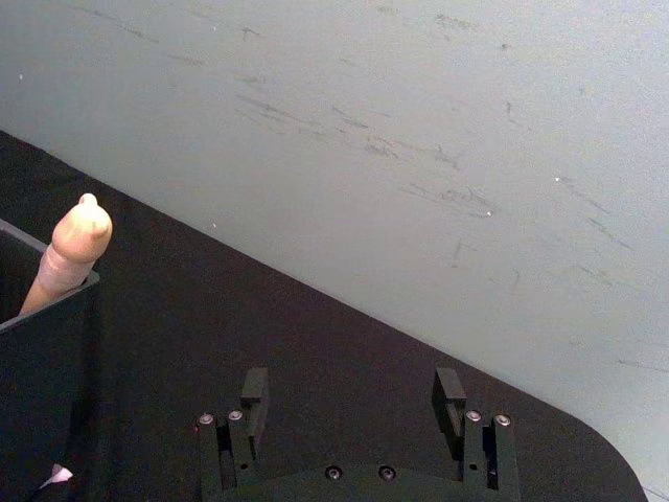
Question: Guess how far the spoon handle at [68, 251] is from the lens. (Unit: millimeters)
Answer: Its depth is about 145 mm.

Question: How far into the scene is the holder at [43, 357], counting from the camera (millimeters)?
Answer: Looks like 160 mm.

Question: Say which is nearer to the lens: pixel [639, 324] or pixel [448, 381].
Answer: Pixel [448, 381] is nearer.

